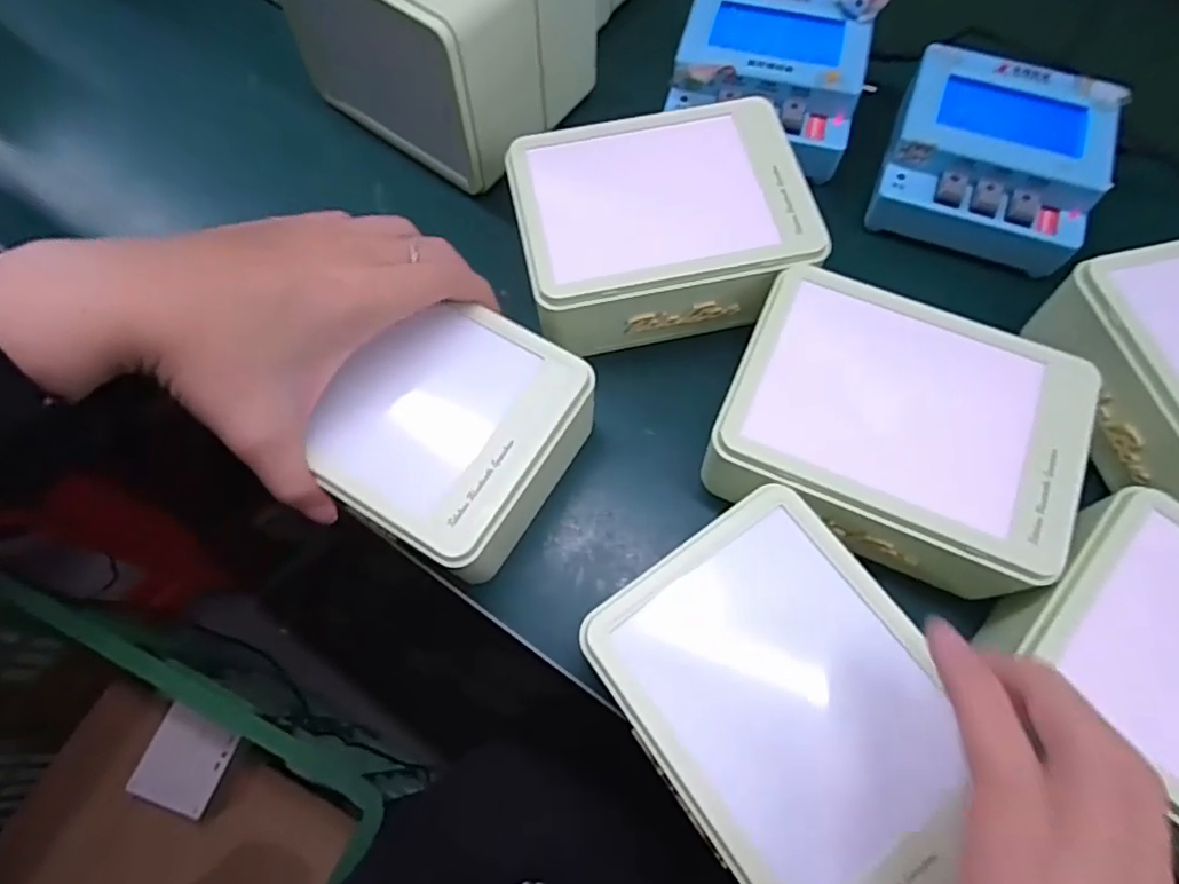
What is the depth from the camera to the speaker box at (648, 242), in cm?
34.0
